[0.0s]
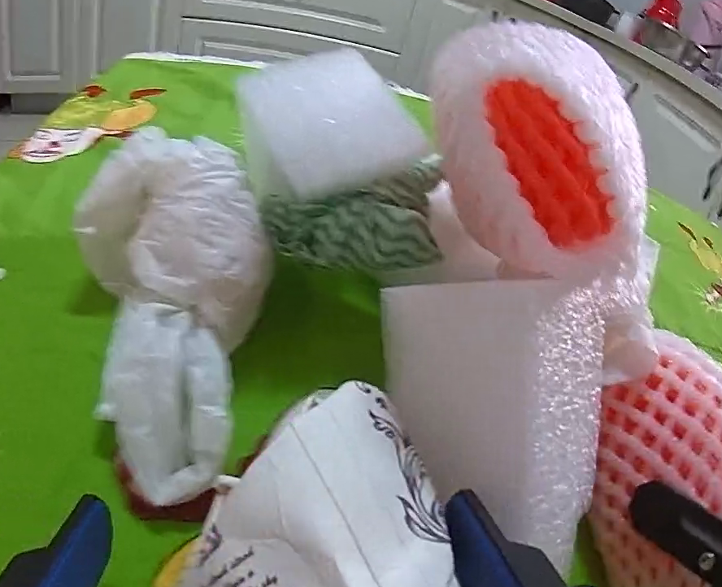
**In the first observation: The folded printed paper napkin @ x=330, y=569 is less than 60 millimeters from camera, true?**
no

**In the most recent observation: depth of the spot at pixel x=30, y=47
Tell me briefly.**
The spot at pixel x=30, y=47 sits 1399 millimeters from the camera.

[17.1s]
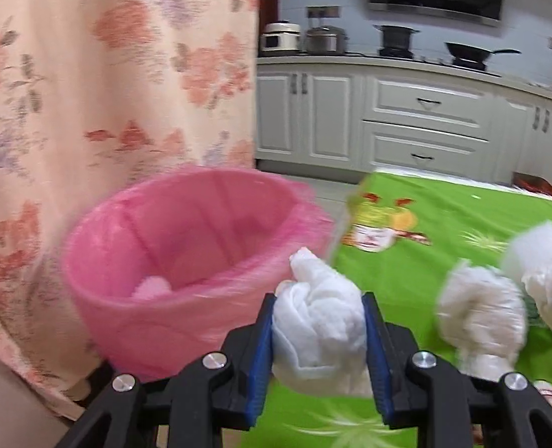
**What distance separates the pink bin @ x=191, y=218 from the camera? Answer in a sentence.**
The distance between the lens and the pink bin @ x=191, y=218 is 389 millimeters.

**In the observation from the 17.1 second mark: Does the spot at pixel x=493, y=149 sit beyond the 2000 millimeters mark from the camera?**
no

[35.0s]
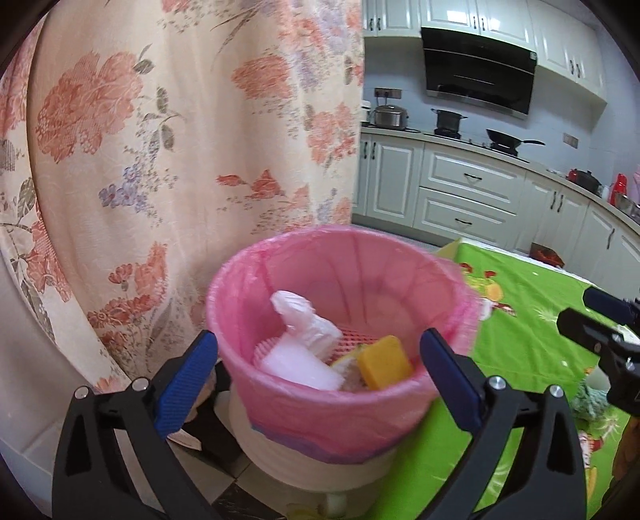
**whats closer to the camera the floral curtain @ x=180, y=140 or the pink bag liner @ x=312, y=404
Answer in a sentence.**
Of the floral curtain @ x=180, y=140 and the pink bag liner @ x=312, y=404, the lower depth value goes to the pink bag liner.

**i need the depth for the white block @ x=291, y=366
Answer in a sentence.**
In this image, the depth of the white block @ x=291, y=366 is roughly 241 millimeters.

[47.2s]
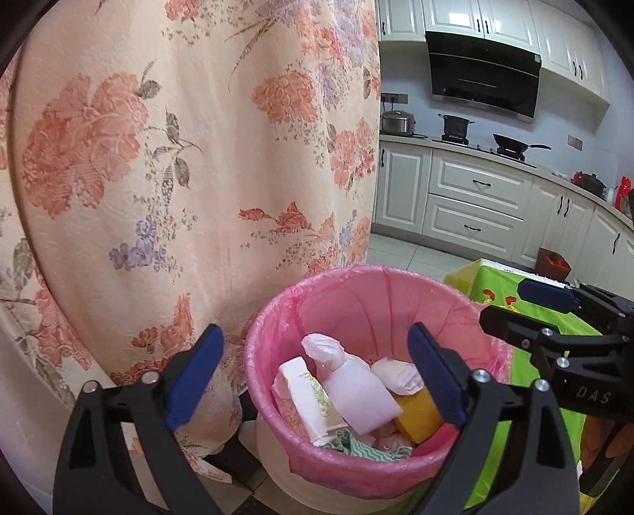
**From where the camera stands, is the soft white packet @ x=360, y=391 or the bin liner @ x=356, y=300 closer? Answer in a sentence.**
Out of the soft white packet @ x=360, y=391 and the bin liner @ x=356, y=300, closest to the camera is the soft white packet.

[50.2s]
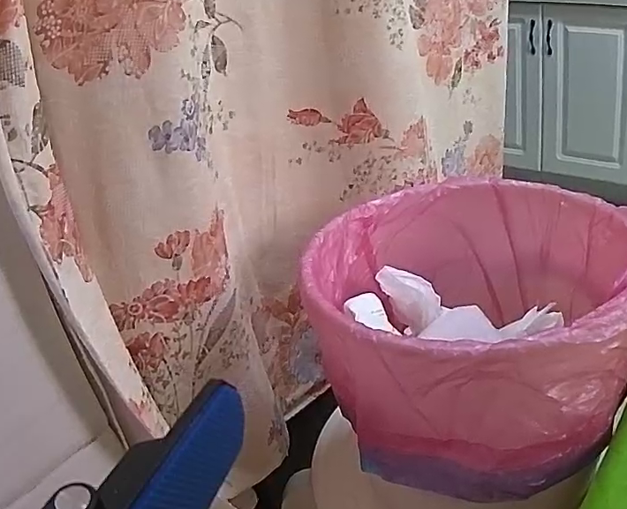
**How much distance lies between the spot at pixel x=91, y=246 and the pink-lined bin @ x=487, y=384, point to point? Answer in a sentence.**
Between the spot at pixel x=91, y=246 and the pink-lined bin @ x=487, y=384, the distance is 249 millimeters.

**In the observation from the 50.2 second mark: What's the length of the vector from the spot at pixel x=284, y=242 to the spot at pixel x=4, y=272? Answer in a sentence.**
Measured point to point, the spot at pixel x=284, y=242 and the spot at pixel x=4, y=272 are 265 millimeters apart.

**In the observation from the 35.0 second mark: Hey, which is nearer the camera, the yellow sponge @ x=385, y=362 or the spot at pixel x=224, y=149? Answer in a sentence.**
In the depth comparison of the yellow sponge @ x=385, y=362 and the spot at pixel x=224, y=149, the closer one is the yellow sponge @ x=385, y=362.

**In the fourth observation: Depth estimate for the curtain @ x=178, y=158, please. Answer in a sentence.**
The estimated depth of the curtain @ x=178, y=158 from the camera is 183 millimeters.

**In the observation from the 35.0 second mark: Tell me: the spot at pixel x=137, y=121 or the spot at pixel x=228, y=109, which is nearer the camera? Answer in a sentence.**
Looking at the spot at pixel x=137, y=121 and the spot at pixel x=228, y=109, what sits nearer the lens is the spot at pixel x=137, y=121.

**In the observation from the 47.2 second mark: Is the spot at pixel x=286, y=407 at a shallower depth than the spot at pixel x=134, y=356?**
no

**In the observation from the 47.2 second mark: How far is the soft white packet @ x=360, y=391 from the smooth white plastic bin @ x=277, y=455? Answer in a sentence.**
From the soft white packet @ x=360, y=391 to the smooth white plastic bin @ x=277, y=455 it is 182 millimeters.

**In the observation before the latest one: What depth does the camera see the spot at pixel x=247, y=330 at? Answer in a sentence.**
The spot at pixel x=247, y=330 appears at a camera distance of 337 millimeters.

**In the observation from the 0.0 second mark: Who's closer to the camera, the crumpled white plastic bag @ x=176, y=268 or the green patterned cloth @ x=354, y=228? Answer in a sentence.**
Between the crumpled white plastic bag @ x=176, y=268 and the green patterned cloth @ x=354, y=228, the one more in the foreground is the crumpled white plastic bag.

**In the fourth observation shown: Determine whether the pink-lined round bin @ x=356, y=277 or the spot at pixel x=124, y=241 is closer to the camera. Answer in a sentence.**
Depth-wise, of the pink-lined round bin @ x=356, y=277 and the spot at pixel x=124, y=241, the nearer is the spot at pixel x=124, y=241.

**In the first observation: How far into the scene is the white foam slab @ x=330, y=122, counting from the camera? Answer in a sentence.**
The range from the camera to the white foam slab @ x=330, y=122 is 168 millimeters.

